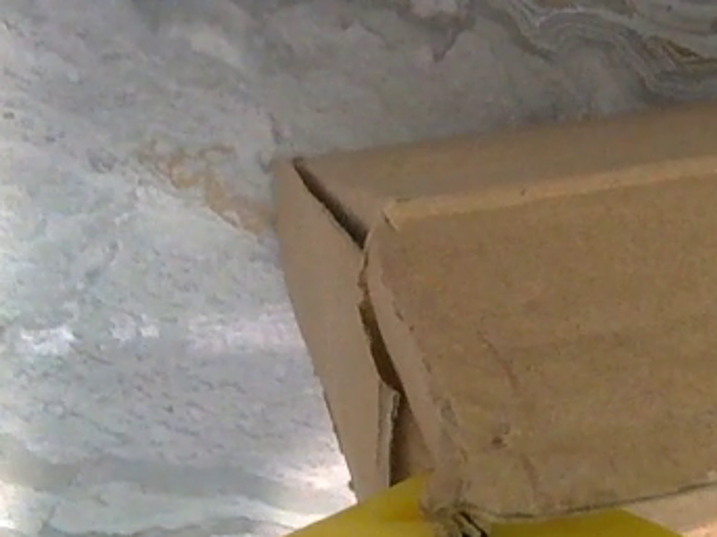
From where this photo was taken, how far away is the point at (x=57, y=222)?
It's 25.7cm away.

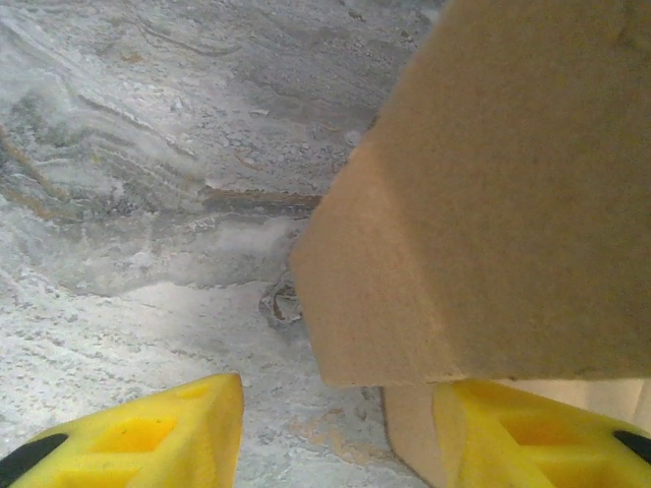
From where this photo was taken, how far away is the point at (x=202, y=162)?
It's 19.7cm away.

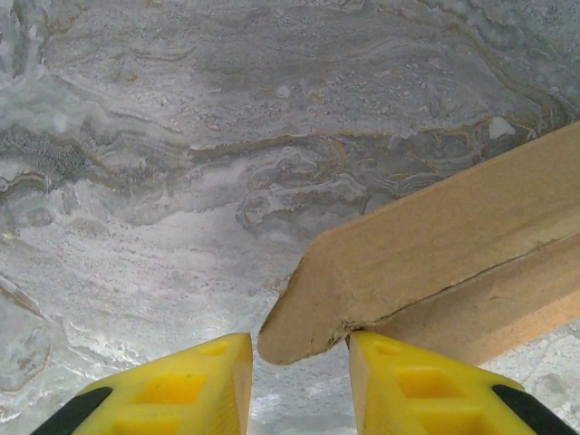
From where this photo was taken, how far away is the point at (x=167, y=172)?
It's 27.9cm away.

